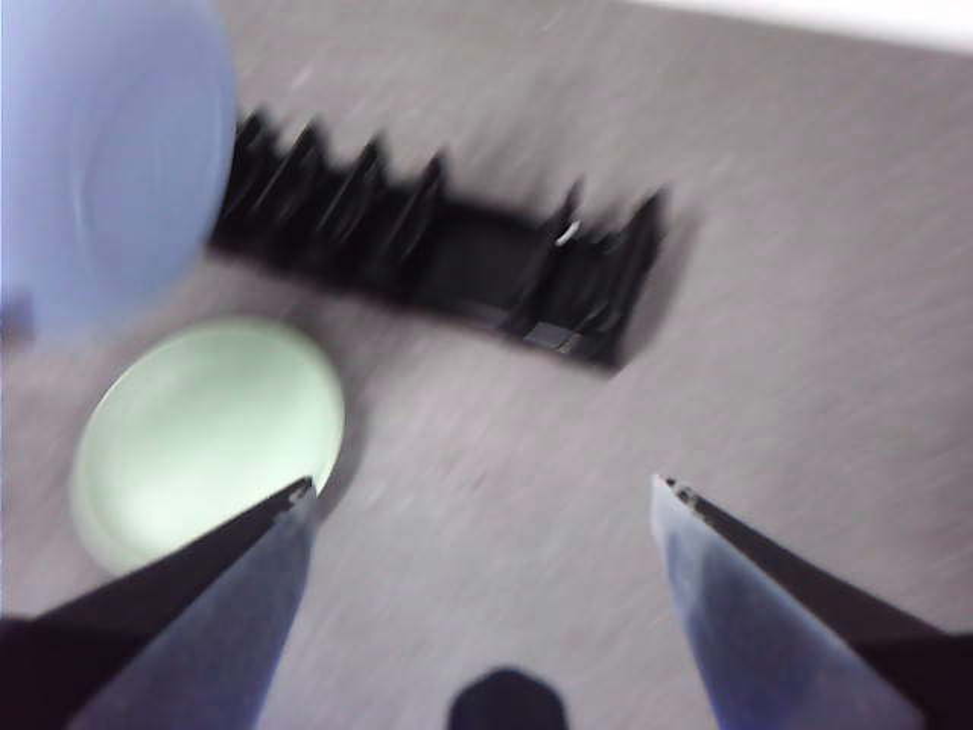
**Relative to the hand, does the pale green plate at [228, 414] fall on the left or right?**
left

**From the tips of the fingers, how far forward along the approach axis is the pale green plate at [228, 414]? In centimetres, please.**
36.6 centimetres

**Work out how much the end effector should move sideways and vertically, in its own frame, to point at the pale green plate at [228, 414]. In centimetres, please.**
left: 20.8 centimetres and down: 15.7 centimetres

